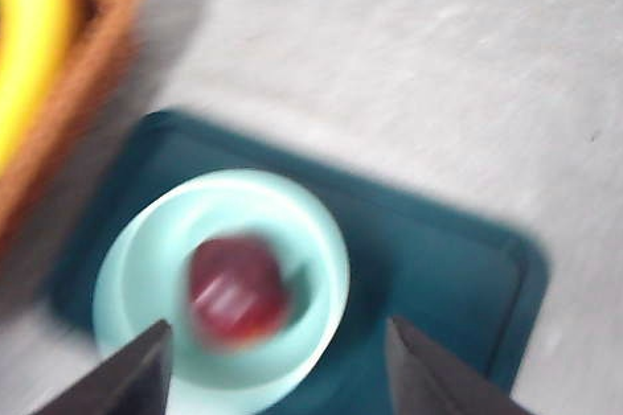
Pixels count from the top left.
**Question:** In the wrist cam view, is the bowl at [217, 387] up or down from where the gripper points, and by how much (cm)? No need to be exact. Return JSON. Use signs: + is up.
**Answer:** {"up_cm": -12}

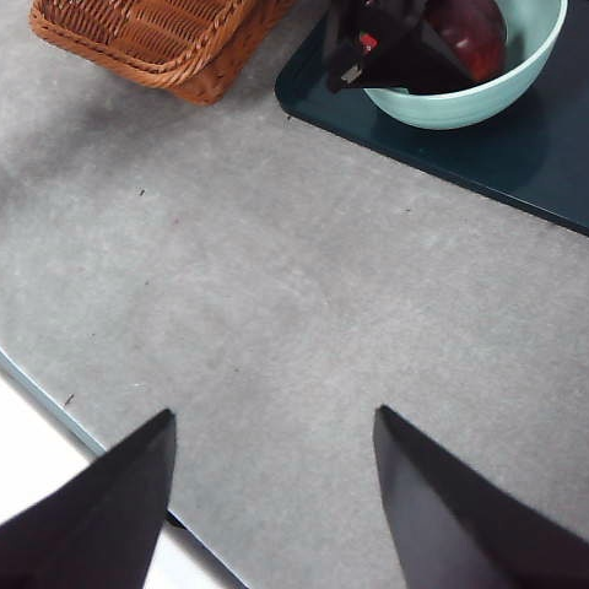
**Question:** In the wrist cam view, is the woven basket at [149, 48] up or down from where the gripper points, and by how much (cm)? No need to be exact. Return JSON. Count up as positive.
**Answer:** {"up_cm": 9}

